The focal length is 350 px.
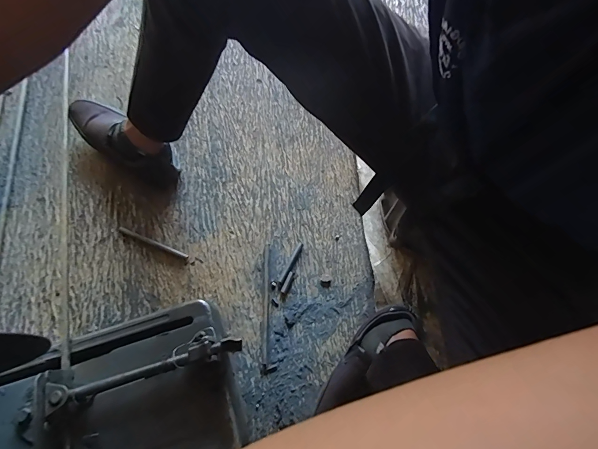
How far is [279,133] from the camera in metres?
0.804

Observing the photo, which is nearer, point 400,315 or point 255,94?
point 400,315

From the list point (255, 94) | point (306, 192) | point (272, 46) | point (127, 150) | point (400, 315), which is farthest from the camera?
point (255, 94)

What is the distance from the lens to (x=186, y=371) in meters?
0.554

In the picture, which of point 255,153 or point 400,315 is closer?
point 400,315

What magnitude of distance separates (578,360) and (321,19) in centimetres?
42.4

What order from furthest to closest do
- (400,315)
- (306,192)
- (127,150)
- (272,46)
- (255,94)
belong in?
(255,94)
(306,192)
(127,150)
(400,315)
(272,46)

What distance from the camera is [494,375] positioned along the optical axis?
0.072 meters

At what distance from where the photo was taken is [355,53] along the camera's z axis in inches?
16.16

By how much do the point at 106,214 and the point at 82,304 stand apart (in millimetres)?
181

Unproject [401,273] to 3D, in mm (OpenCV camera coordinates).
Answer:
(206, 97, 692)

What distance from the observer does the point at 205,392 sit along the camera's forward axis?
21.63 inches

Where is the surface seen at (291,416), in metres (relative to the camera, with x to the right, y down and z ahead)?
(-0.012, 0.333, 0.605)

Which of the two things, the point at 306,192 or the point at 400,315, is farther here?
the point at 306,192

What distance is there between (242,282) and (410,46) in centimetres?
48.8

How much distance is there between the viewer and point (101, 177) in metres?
0.749

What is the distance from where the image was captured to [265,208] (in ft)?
2.430

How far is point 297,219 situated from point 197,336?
302mm

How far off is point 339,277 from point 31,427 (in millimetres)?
541

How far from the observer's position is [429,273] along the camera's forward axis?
701 mm

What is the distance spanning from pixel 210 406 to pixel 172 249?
30.4 cm

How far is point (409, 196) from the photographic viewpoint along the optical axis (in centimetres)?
42.6

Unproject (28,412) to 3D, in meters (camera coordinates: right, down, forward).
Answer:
(-0.404, 0.281, 0.532)
